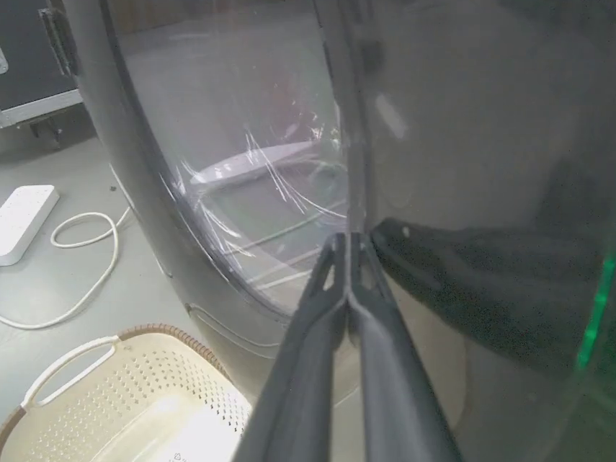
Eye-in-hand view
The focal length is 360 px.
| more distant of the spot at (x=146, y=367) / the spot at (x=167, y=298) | The spot at (x=167, y=298). |
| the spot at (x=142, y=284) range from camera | 72 centimetres. |
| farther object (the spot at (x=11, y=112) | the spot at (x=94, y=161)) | The spot at (x=94, y=161). |
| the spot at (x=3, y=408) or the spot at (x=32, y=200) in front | The spot at (x=3, y=408). |
